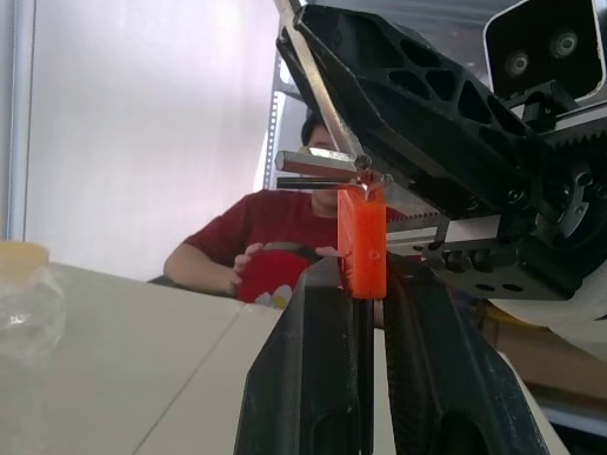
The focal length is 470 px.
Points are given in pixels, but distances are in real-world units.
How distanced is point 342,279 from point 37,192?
1080mm

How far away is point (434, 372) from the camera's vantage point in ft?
0.202

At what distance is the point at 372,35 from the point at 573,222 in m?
0.084

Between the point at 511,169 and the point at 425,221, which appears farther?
the point at 425,221

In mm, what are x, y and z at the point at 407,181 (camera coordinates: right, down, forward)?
(25, -11, 112)

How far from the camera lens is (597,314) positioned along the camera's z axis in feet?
0.490

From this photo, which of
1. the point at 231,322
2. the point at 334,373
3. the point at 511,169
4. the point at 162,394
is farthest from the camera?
the point at 231,322

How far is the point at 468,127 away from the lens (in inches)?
3.95

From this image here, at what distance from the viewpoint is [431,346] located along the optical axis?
0.213ft

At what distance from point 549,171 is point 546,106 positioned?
0.021 m

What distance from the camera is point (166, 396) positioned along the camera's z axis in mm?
430

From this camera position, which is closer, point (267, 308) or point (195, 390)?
point (195, 390)

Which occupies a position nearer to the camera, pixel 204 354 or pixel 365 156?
pixel 365 156

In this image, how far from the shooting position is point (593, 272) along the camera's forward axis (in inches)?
5.75

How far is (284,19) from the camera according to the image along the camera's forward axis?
92mm

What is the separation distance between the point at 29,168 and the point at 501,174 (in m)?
1.056

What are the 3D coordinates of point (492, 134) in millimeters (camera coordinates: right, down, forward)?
(44, -22, 107)

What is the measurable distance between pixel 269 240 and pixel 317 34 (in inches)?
38.00

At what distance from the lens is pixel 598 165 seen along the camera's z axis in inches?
5.17

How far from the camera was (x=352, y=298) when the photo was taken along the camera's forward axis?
3.22 inches

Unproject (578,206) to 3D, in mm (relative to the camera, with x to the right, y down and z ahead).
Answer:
(80, -6, 132)

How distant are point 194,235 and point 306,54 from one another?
1.014 metres

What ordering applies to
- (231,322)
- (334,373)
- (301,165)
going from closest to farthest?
(334,373), (301,165), (231,322)
